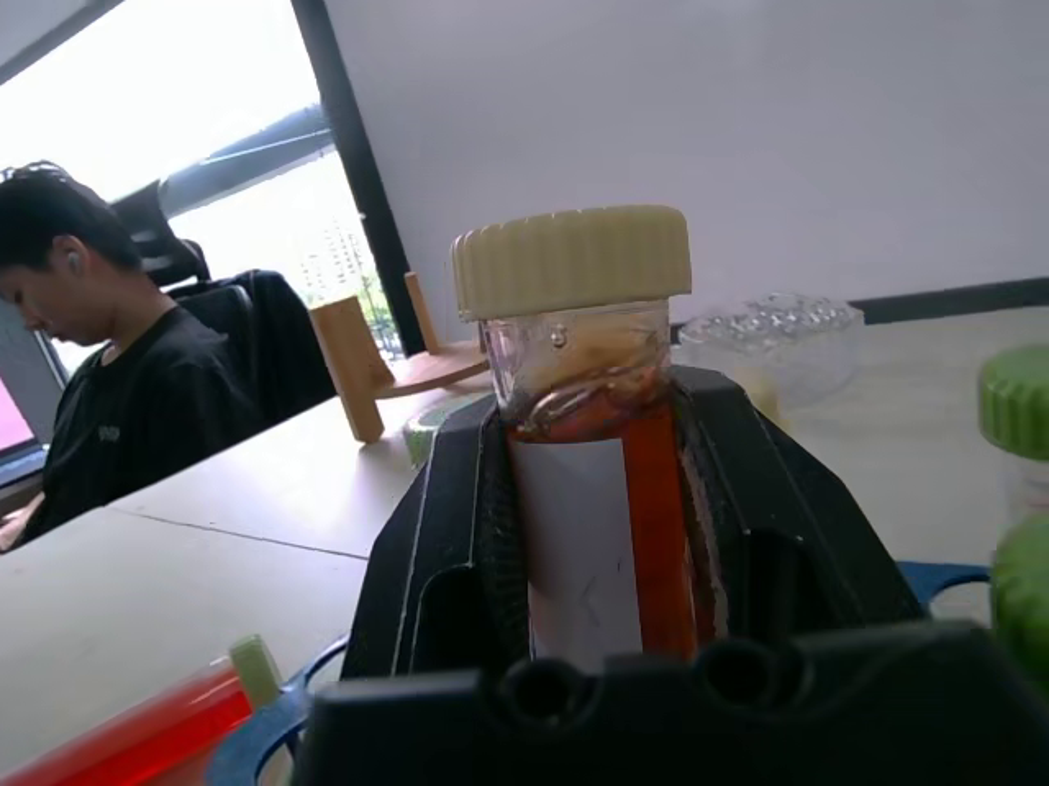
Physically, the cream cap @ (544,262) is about thirty millimetres in length.
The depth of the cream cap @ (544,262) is seventy-eight millimetres.
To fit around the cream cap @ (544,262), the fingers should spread eleven millimetres.
